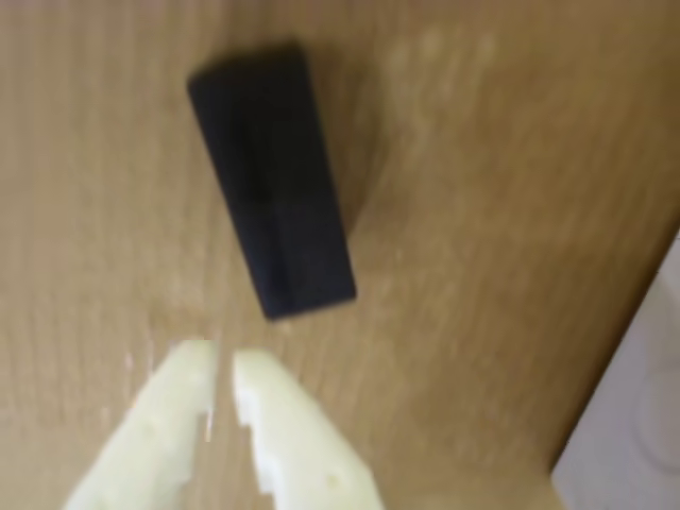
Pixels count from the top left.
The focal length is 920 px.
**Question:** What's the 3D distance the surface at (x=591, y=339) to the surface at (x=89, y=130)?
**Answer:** 9.0 cm.

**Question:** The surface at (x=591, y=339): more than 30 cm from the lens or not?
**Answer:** No.

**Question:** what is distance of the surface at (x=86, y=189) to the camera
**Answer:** 14.4 cm.

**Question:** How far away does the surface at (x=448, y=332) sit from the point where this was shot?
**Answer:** 15.4 cm.

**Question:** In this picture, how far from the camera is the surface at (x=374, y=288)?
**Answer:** 15.0 cm.

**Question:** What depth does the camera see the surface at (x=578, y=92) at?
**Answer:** 13.5 cm.

